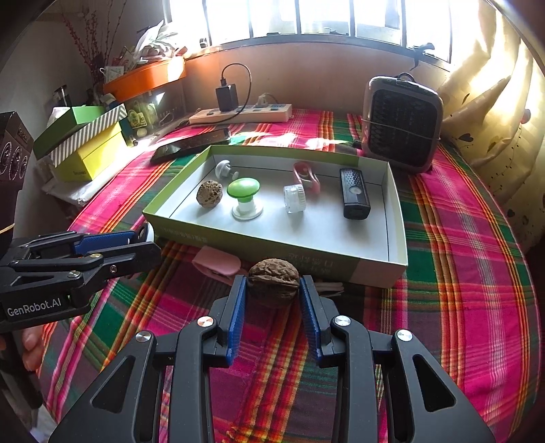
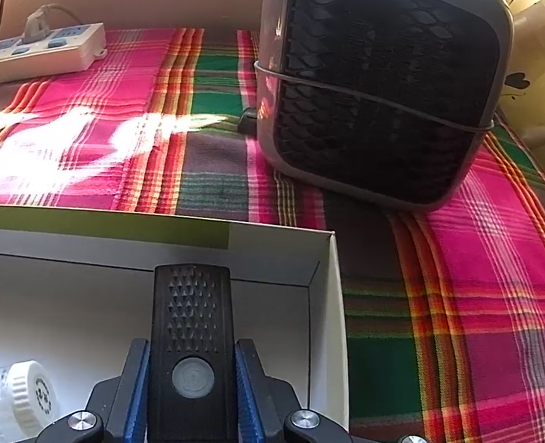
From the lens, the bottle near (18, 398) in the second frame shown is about 0.08 metres away.
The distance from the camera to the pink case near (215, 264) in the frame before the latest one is 0.15 metres.
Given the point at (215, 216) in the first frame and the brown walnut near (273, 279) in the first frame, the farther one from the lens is the point at (215, 216) in the first frame.
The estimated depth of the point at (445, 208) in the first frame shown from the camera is 0.20 metres.
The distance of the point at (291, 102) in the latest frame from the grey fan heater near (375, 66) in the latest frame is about 0.04 metres.
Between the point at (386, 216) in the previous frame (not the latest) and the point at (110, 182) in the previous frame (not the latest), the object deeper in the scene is the point at (110, 182) in the previous frame (not the latest).
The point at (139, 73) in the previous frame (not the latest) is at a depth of 0.36 metres.
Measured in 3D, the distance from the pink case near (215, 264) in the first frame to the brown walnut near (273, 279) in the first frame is 0.06 metres.
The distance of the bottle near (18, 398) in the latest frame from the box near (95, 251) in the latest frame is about 0.07 metres.
